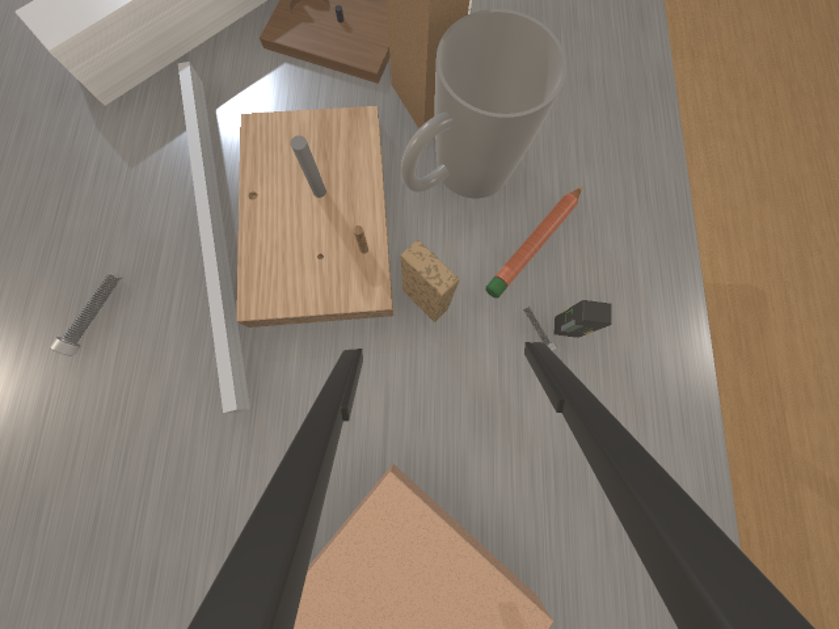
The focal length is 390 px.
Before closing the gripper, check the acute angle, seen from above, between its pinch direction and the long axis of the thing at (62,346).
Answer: 62°.
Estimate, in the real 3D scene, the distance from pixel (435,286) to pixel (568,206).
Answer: 15.7 cm.
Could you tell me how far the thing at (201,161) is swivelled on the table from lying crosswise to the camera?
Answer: 76°.
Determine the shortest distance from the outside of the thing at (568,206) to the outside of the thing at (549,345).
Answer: 2.0 cm.
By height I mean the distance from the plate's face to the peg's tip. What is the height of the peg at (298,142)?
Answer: 5.8 cm.
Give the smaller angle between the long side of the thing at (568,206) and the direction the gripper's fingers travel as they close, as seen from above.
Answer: 47°.
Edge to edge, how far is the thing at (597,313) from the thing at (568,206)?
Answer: 4.3 cm.
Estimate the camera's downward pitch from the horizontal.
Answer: 77°.
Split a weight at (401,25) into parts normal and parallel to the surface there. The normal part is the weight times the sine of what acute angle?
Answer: 0°.
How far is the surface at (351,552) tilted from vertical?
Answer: 90°.
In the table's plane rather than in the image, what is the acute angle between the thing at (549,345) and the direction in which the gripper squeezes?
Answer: 64°.
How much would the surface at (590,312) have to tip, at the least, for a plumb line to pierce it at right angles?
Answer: 2°.
